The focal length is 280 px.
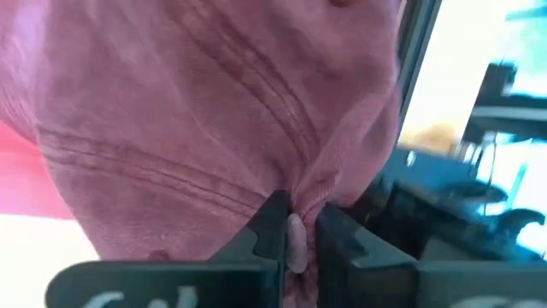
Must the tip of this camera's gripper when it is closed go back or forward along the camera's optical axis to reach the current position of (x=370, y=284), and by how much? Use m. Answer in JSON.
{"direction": "back", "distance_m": 0.055}

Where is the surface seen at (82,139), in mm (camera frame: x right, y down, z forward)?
(-103, -8, 149)

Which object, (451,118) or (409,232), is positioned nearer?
(409,232)

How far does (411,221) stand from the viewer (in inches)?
5.26

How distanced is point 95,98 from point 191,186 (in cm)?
7.1

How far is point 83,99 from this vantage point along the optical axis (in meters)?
0.149

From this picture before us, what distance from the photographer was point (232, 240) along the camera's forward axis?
6.4cm

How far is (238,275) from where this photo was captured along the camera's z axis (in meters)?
0.035

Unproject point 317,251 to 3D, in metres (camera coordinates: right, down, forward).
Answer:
(0.013, 0.029, 0.084)

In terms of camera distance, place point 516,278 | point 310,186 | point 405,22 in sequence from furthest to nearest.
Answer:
point 405,22
point 310,186
point 516,278

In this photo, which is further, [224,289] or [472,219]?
[472,219]

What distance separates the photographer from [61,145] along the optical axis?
0.149 m

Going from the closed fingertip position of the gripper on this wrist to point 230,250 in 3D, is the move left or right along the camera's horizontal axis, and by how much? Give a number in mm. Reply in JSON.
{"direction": "left", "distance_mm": 20}

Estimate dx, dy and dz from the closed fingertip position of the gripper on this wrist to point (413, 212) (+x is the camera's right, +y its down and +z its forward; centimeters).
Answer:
(6.1, 1.1, 3.3)

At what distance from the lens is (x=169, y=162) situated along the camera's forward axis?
0.142 m

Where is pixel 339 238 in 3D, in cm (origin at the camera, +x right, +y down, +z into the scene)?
(1.6, 2.1, 6.8)

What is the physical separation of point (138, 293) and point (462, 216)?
0.146 m

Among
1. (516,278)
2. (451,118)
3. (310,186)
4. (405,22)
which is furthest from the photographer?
(451,118)

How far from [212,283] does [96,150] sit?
145 millimetres

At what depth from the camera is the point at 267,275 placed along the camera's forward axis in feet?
0.117

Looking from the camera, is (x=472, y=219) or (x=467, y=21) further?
(x=467, y=21)

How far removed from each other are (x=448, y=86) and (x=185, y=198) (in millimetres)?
295

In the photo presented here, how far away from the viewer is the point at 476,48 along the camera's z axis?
297 mm

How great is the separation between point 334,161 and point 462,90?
29.0 cm

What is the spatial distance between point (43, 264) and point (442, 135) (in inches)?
15.61

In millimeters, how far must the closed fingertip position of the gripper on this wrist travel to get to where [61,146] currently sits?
132

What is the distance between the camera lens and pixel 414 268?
4.0cm
